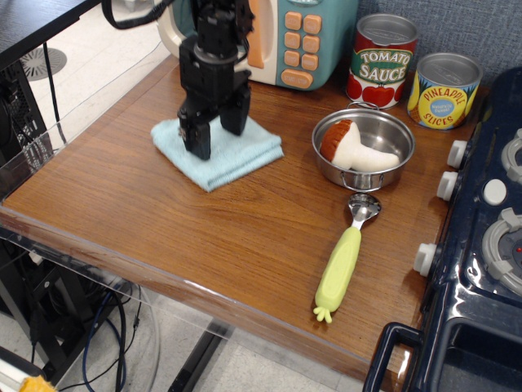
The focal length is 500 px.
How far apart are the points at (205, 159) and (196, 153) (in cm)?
1.3
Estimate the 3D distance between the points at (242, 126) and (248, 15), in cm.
12.8
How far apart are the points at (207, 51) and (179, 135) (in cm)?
8.2
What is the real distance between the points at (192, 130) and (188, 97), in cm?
3.1
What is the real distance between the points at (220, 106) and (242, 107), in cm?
2.7
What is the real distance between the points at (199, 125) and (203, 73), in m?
0.048
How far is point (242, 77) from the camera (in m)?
0.503
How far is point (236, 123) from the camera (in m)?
0.533
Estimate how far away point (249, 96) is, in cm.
51.2
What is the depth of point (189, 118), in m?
0.467
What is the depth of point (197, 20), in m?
0.437
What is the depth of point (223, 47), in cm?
43.4
